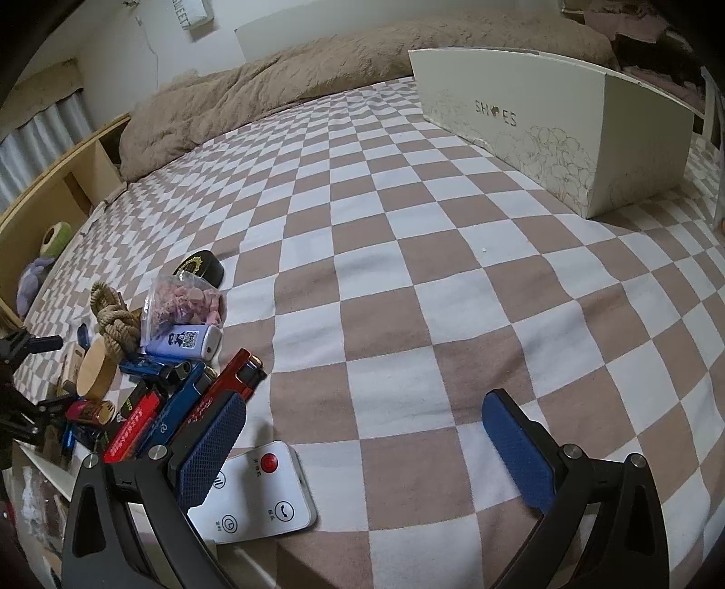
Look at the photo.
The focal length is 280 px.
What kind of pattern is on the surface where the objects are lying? They are lying on fabric with a brown and white checkered pattern.
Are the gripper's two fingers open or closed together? Open, with a gap between them.
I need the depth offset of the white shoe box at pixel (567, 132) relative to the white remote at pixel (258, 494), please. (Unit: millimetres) 38
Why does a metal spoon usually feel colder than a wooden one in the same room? Metal conducts heat away from your hand faster than wood does.
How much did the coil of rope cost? Can't tell from the photo.
